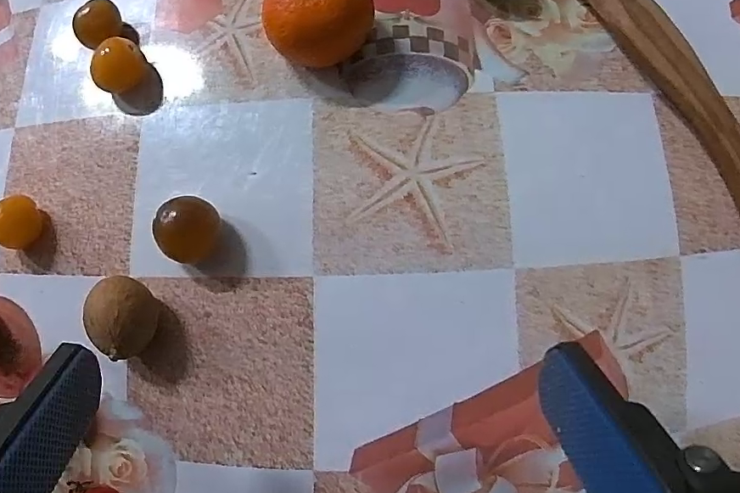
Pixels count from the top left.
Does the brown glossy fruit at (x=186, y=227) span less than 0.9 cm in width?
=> No
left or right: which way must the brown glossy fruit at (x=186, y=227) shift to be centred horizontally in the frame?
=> Right
